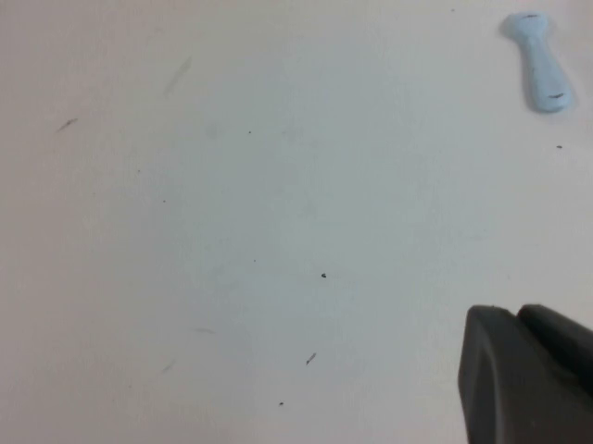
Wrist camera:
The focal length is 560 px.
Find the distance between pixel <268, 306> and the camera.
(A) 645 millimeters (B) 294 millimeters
(B) 294 millimeters
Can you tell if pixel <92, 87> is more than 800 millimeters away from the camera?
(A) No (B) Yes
(A) No
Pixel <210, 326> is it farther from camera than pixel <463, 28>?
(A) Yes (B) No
(B) No
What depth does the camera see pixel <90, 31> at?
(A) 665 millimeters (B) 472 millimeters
(B) 472 millimeters
